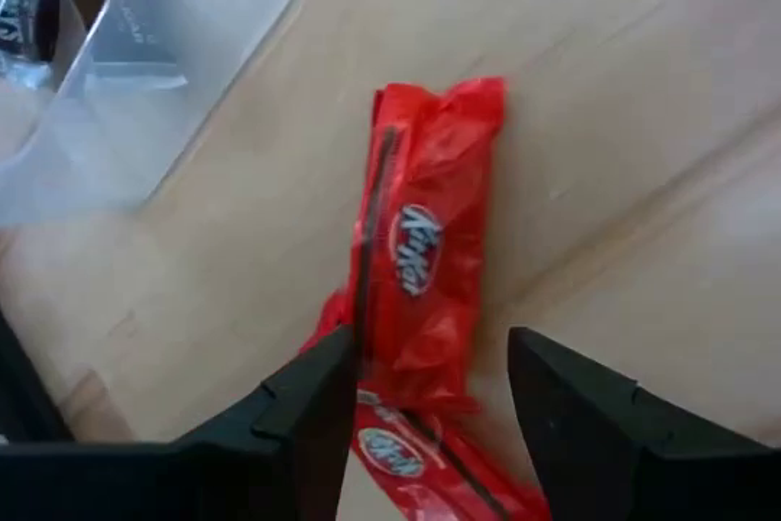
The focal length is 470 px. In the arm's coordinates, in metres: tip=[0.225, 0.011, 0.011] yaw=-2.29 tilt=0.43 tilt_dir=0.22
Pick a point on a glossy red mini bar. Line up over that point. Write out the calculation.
Glossy red mini bar: pixel (423, 248)
Going straight down, the gripper lands at: (438, 343)
Offset right in the picture ≈ -0.004 m
Offset up in the picture ≈ 0.023 m
Picture right, in the arm's axes = (cos(yaw), sin(yaw)) = (cos(-2.29), sin(-2.29)) = (-0.659, -0.752)
Picture up, in the arm's axes = (-sin(yaw), cos(yaw)) = (0.752, -0.659)
Move = offset right × picture right + offset up × picture up = -0.004 × (-0.659, -0.752) + 0.023 × (0.752, -0.659) = (0.020, -0.012) m
New position = tip + move = (0.225, 0.011) + (0.020, -0.012) = (0.245, -0.001) m
Length of the move = √(0.020² + (-0.012)²) = 0.023 m
Already lined up (within 0.02 m)? 0.023 ≥ 0.02, so no
